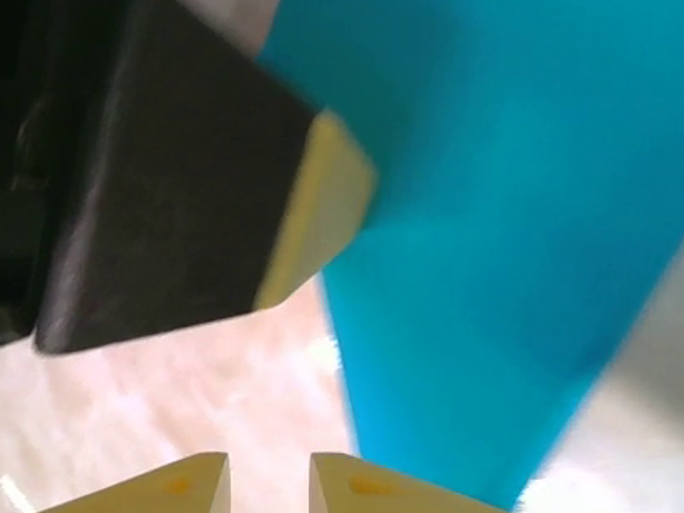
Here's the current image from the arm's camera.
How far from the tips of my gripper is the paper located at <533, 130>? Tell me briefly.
The paper located at <533, 130> is located 7.7 centimetres from the end effector's fingertips.
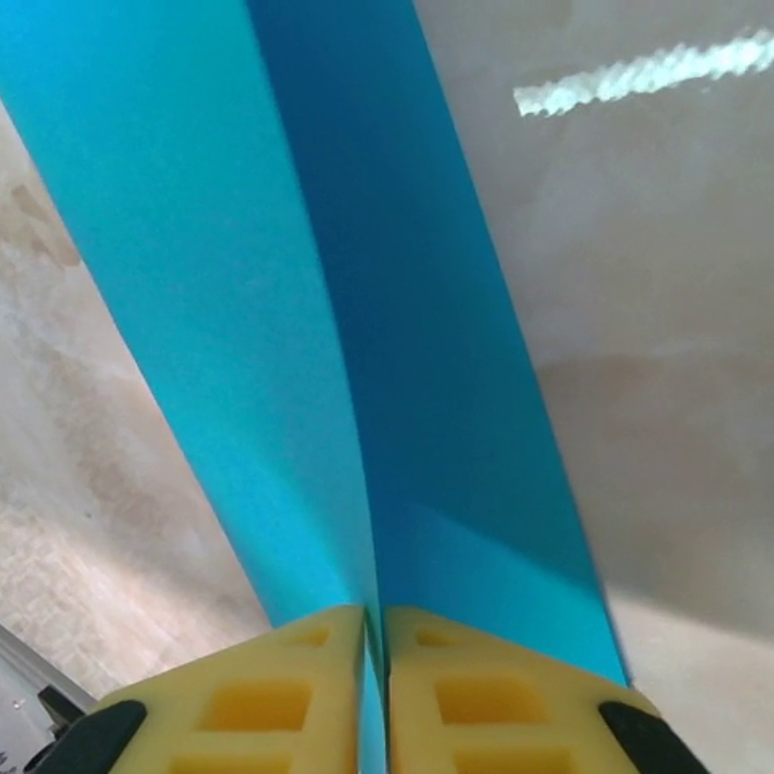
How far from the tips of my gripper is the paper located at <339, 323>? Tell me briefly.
The paper located at <339, 323> is located 4.6 centimetres from the end effector's fingertips.
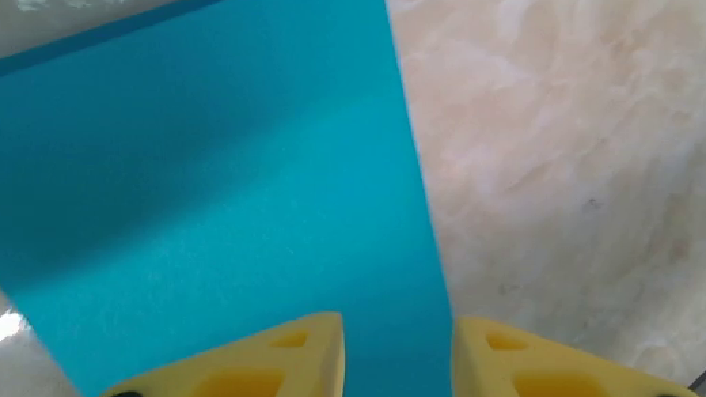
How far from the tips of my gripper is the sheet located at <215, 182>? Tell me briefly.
The sheet located at <215, 182> is located 5.4 centimetres from the end effector's fingertips.
